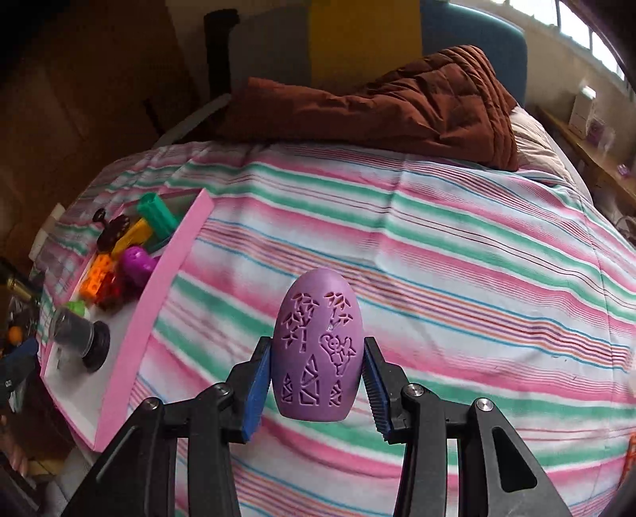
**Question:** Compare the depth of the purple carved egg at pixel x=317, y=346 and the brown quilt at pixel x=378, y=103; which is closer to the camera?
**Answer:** purple carved egg

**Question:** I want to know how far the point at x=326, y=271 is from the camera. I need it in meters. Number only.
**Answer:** 0.120

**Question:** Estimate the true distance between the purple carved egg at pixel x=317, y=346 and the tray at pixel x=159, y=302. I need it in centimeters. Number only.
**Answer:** 17.6

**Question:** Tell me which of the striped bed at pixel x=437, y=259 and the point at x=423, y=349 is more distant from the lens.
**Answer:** striped bed at pixel x=437, y=259

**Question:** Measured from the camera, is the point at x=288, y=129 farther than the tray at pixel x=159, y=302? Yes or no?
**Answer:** yes

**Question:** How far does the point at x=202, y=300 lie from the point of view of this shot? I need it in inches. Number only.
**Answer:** 7.9

